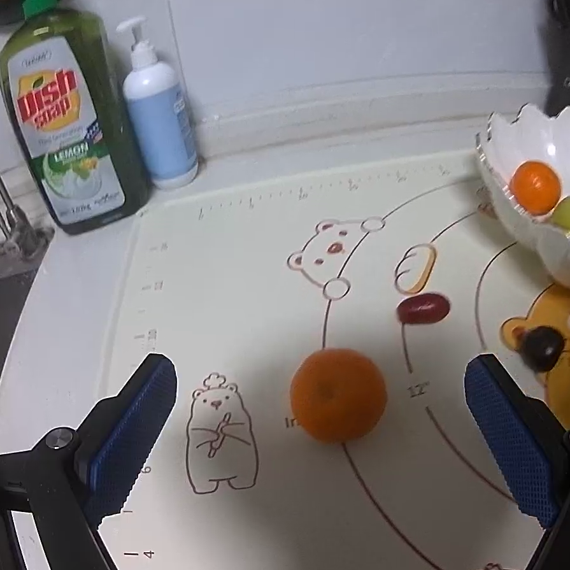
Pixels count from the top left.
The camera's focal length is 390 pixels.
Question: Along the viewing direction, how far away is the mat @ (x=262, y=551) (cm)?
Answer: around 14.4 centimeters

Question: Hey, how wide's the orange @ (x=338, y=396) (cm)?
Answer: around 4.7 centimeters

Question: Where along the depth axis is the orange @ (x=338, y=396), counting from the camera (cm)?
Answer: around 17.2 centimeters

